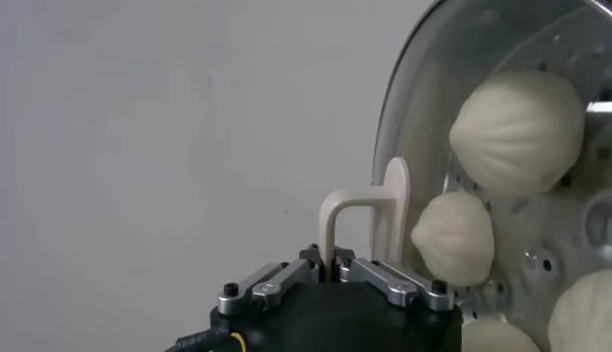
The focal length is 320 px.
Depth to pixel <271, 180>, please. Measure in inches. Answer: Roughly 22.2 inches
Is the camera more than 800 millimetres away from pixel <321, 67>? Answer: Nope
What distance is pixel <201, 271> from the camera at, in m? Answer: Roughly 0.588 metres
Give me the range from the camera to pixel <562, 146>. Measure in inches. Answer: Roughly 6.3 inches
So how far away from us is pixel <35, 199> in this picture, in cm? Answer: Roughly 55.5 centimetres
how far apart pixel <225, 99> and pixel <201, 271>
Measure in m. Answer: Roughly 0.317 metres
